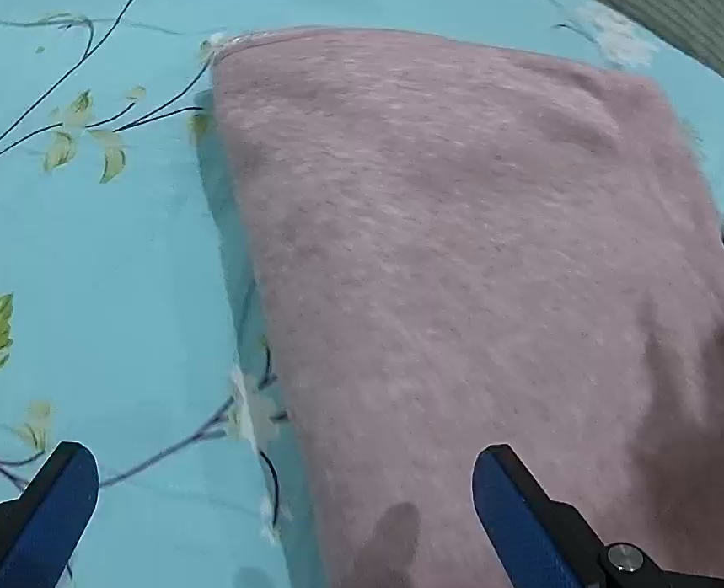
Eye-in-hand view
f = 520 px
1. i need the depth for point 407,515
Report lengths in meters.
Roughly 0.147 m.
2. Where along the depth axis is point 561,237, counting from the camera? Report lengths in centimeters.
20.5 cm or so.
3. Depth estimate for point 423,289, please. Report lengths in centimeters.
17.9 cm.
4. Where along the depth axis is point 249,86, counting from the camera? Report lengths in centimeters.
Roughly 20.7 cm from the viewpoint.
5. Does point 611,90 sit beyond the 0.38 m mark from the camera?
no
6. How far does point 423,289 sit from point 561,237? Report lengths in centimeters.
Looks like 7.1 cm.
